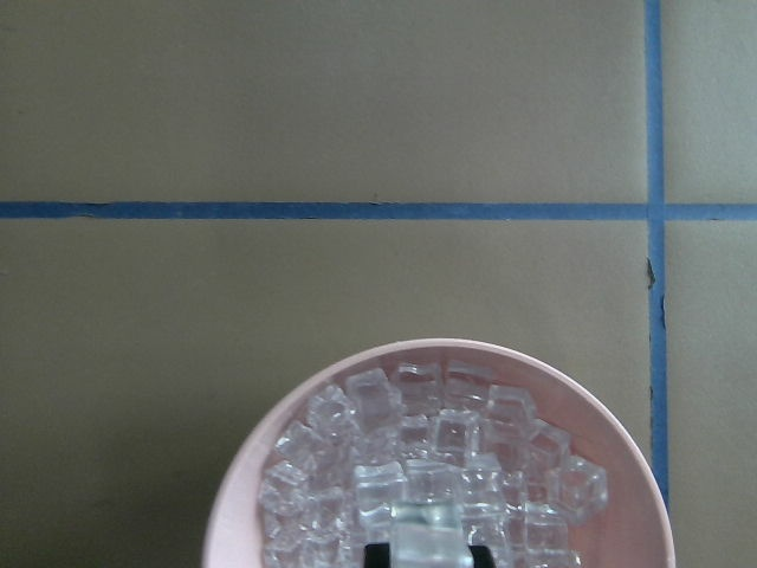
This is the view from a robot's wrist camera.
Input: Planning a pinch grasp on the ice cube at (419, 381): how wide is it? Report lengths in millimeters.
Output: 21 mm.
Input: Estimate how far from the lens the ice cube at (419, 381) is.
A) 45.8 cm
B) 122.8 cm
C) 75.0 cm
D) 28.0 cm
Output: D
